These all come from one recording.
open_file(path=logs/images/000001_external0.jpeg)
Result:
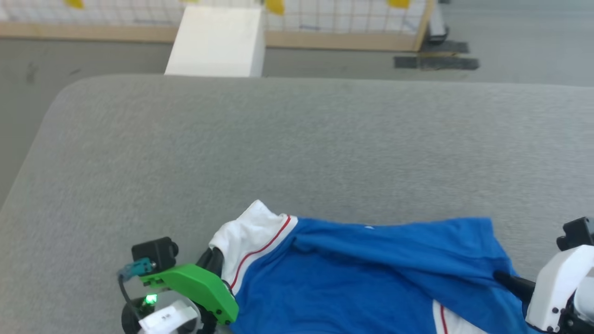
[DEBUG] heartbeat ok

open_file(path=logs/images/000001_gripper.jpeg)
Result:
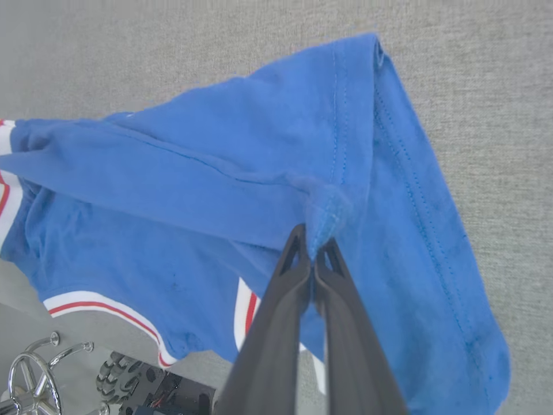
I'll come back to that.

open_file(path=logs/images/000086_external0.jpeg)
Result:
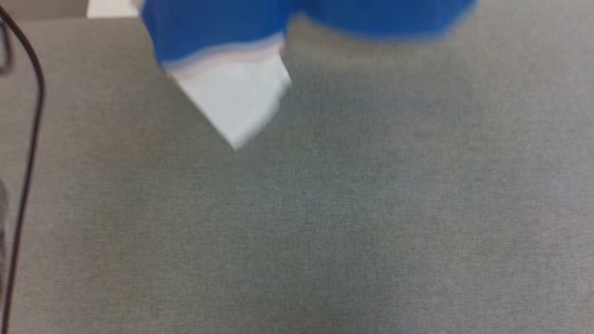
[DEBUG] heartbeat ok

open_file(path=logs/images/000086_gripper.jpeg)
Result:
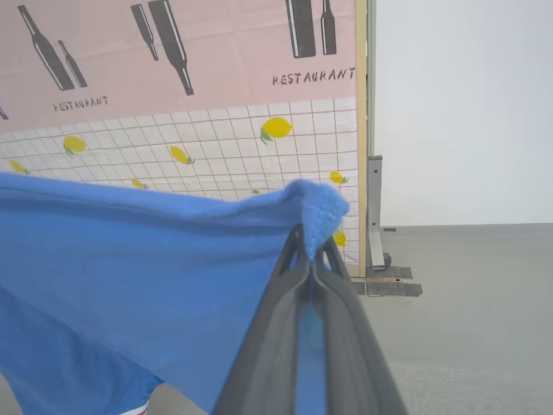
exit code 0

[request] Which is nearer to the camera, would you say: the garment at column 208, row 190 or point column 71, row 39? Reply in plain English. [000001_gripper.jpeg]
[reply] The garment at column 208, row 190, I think.
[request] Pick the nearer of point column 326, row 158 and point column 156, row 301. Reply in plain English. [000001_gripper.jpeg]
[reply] Point column 326, row 158 is closer.
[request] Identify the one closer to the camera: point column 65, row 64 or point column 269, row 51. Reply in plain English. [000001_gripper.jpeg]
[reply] Point column 269, row 51 sits closer.
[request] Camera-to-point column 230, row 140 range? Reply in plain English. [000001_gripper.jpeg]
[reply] 15.8 centimetres or so.
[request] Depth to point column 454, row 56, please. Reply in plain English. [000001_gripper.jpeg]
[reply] The depth is 12.7 centimetres.
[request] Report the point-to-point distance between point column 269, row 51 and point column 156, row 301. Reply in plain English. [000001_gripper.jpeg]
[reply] 17.6 centimetres or so.
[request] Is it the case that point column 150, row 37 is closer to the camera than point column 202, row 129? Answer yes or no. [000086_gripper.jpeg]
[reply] Yes
